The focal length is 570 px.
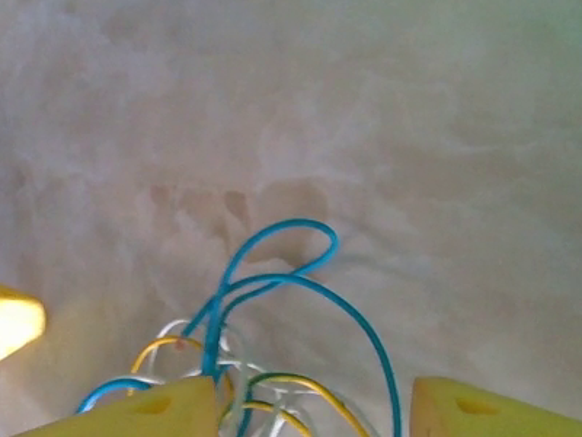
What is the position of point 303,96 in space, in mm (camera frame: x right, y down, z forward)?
(4, -36, 168)

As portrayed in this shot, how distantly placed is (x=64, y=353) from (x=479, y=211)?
169 millimetres

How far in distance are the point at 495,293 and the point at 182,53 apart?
5.32 inches

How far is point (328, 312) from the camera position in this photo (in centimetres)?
15.6

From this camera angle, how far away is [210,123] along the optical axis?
0.626ft

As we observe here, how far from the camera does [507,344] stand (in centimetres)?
12.8

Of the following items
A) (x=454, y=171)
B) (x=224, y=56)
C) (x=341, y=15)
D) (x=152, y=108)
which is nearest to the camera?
(x=454, y=171)

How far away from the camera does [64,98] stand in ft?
0.804

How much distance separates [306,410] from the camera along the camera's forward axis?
6.21 inches

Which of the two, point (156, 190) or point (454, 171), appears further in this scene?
point (156, 190)

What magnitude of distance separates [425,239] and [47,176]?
17.5 cm

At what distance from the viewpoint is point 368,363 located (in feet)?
0.485

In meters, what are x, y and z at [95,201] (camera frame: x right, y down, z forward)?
(-0.076, -0.007, 0.224)

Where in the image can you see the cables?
(282, 382)

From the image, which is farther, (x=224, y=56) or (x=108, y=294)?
(x=108, y=294)

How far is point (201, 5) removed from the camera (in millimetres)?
199

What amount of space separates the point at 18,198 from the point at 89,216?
5.5 cm

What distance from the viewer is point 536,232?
12.6 centimetres
